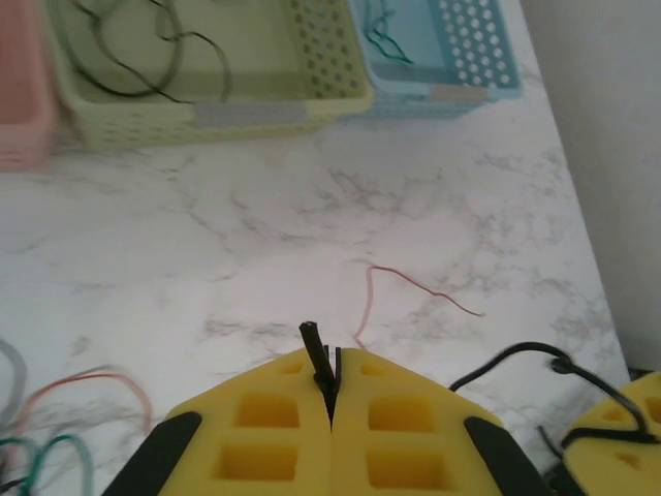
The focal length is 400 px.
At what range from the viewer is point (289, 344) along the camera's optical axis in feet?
1.094

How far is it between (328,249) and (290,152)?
94 mm

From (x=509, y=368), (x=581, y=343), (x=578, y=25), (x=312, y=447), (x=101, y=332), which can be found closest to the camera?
(x=312, y=447)

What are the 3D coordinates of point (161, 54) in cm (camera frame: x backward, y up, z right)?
(-31.5, 15.2, -13.2)

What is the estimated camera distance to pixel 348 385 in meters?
0.074

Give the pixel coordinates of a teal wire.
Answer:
(381, 38)

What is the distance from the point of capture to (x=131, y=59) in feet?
0.992

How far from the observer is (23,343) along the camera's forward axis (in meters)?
0.248

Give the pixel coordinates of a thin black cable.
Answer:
(314,346)

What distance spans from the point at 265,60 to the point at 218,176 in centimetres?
12.1

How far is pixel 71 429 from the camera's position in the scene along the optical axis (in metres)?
0.253

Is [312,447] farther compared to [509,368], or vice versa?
[509,368]

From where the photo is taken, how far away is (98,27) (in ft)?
0.965

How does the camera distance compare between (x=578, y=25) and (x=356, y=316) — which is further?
(x=578, y=25)

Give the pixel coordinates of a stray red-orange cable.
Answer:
(410, 280)

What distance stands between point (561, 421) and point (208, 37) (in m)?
0.568

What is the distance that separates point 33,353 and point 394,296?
0.288 m

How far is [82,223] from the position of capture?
0.274 meters

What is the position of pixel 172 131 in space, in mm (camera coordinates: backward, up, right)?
(-278, 80, -108)

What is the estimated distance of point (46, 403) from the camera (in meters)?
0.249
